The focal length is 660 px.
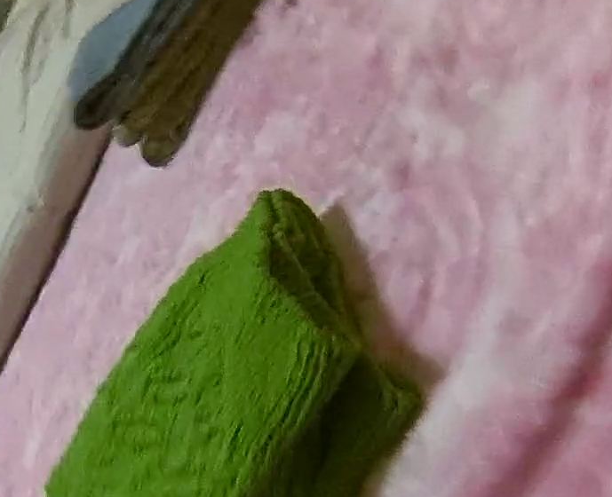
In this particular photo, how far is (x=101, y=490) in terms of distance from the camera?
34.4 cm

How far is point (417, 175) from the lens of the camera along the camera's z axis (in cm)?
29.5

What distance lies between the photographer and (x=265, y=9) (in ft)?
1.916

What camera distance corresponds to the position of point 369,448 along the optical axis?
234 mm

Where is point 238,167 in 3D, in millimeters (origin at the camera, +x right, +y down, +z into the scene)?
(-50, -62, 498)

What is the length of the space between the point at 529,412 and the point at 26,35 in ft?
4.766

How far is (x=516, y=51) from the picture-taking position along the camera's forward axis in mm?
266

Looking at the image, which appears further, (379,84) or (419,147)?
(379,84)

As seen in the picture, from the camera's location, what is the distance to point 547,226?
8.49 inches

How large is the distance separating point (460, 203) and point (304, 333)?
8.3 cm

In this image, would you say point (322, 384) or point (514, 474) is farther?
point (322, 384)

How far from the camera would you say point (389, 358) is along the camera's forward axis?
258 millimetres

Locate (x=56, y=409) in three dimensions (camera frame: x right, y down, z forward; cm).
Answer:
(-27.6, 17.6, 68.3)

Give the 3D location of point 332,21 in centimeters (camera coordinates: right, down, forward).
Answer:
(2.2, -15.8, 44.5)

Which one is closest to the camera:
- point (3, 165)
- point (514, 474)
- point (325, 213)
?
point (514, 474)

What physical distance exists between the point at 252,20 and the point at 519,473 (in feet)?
1.691

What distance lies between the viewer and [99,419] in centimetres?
37.0

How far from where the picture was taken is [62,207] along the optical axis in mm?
969

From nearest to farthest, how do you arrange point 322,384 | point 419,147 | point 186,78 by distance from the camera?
point 322,384 → point 419,147 → point 186,78

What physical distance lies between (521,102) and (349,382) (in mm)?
129

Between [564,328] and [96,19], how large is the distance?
96.2 cm

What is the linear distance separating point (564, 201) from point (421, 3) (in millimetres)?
184

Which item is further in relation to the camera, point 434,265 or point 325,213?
point 325,213
